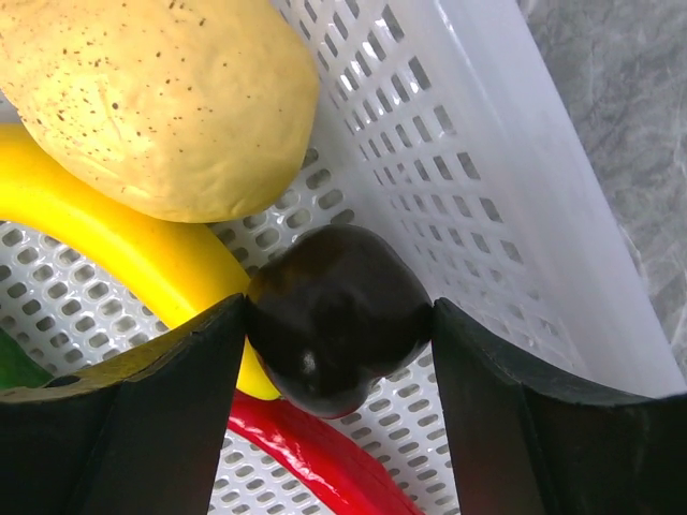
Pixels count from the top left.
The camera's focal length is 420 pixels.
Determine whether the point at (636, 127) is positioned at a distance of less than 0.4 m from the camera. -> yes
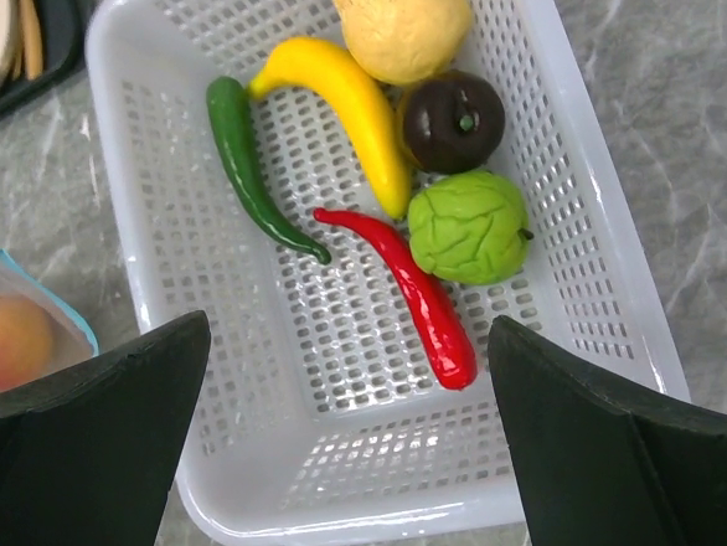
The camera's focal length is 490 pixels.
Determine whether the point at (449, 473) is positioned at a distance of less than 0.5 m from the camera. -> yes
